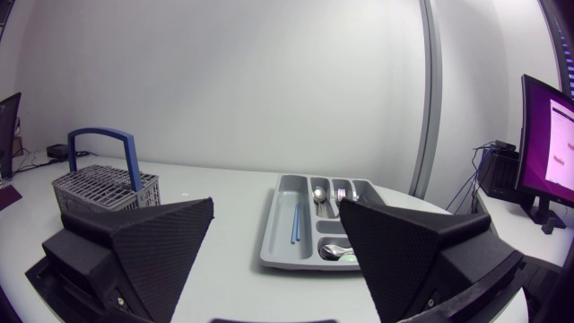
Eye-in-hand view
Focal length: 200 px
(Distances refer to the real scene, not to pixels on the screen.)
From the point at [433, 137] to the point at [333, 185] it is 0.409 metres.
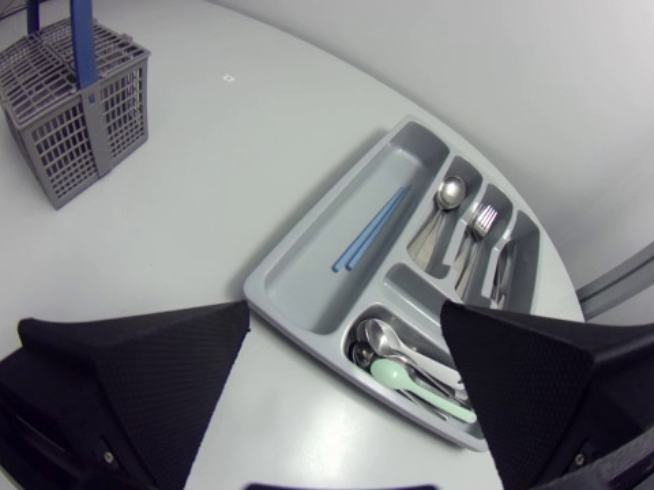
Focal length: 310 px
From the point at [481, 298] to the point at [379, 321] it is 0.143 metres.
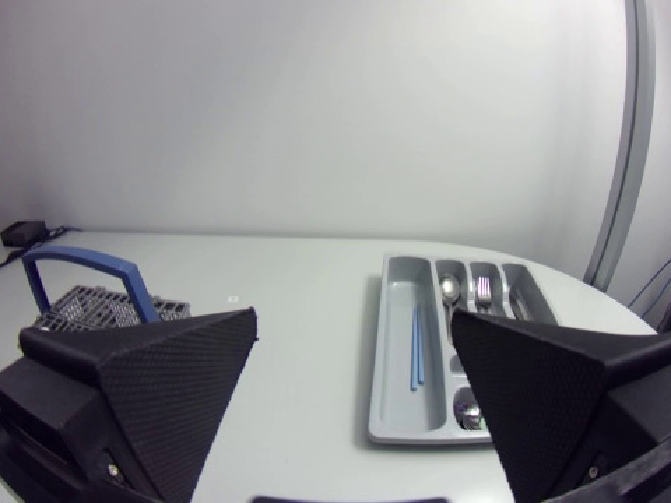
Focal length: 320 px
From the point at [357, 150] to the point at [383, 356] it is 0.477 metres.
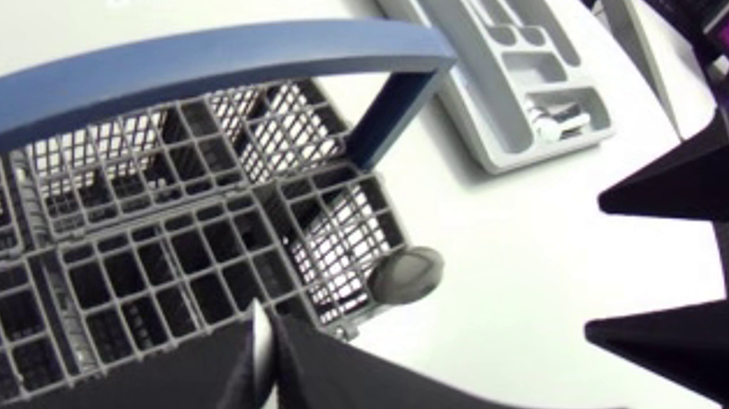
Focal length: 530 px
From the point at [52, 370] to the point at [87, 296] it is 0.033 metres.
